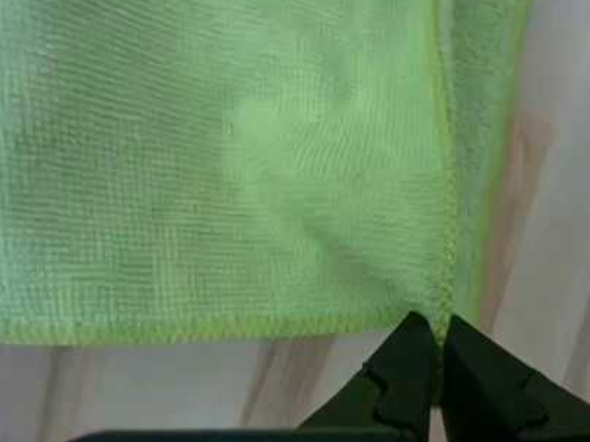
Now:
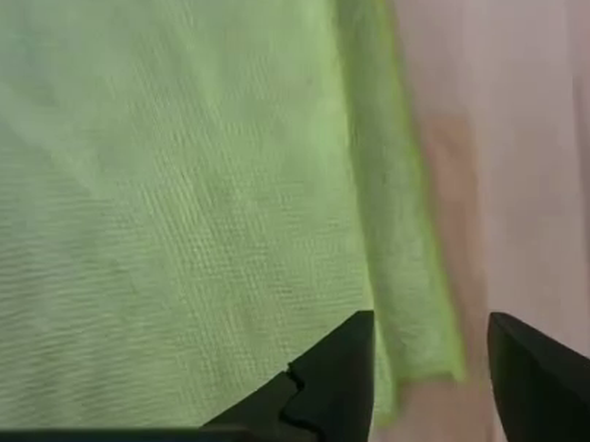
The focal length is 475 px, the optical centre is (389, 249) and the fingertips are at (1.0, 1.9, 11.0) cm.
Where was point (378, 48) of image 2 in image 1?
[506, 38]
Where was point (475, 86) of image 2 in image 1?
[567, 104]
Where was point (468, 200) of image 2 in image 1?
[524, 197]
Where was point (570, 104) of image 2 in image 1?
out of view
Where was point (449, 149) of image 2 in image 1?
[525, 151]
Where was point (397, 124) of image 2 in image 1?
[497, 113]
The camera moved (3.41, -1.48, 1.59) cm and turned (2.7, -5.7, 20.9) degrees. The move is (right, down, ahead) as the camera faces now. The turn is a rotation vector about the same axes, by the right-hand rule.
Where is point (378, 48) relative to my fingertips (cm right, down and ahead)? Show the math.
In image 1: (506, 38)
Lens distortion: small
Without the rotation = (506, 38) rotated by (-2.7, 5.7, -20.9) degrees = (473, 24)
Parallax in x = 473 - 378 = 95 px
Pixels from centre = 473 - 389 = 84 px
Depth = (focal length · move right - pixels from centre · move ahead) / parallax = (475 · 3.41 - 84 · 1.59) / 95 = (1619.75 - 133.56) / 95 = 1486.19 / 95 = 15.6 cm
Right of the camera = (x - centre x) · depth / focal length = (378 - 389) · 15.6 / 475 = -0.4 cm
Down from the camera = (y - centre y) · depth / focal length = (48 - 249) · 15.6 / 475 = -6.6 cm
From the fingertips = (right, down, depth) - fingertips = (-0.4, -6.6, 15.6) - (1.0, 1.9, 11.0) = (-1.4, -8.5, 4.6) cm
If I closed now, would that point be between the fingertips? no
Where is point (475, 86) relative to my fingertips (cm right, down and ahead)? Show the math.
In image 1: (567, 104)
Lens distortion: small
Without the rotation = (567, 104) rotated by (-2.7, 5.7, -20.9) degrees = (557, 60)
Parallax in x = 557 - 475 = 82 px
Pixels from centre = 557 - 389 = 168 px
Depth = (focal length · move right - pixels from centre · move ahead) / parallax = (475 · 3.41 - 168 · 1.59) / 82 = (1619.75 - 267.12) / 82 = 1352.63 / 82 = 16.5 cm
Right of the camera = (x - centre x) · depth / focal length = (475 - 389) · 16.5 / 475 = 3.0 cm
Down from the camera = (y - centre y) · depth / focal length = (86 - 249) · 16.5 / 475 = -5.7 cm
From the fingertips = (right, down, depth) - fingertips = (3.0, -5.7, 16.5) - (1.0, 1.9, 11.0) = (2.0, -7.6, 5.5) cm
If I closed now, would that point be between the fingertips? no
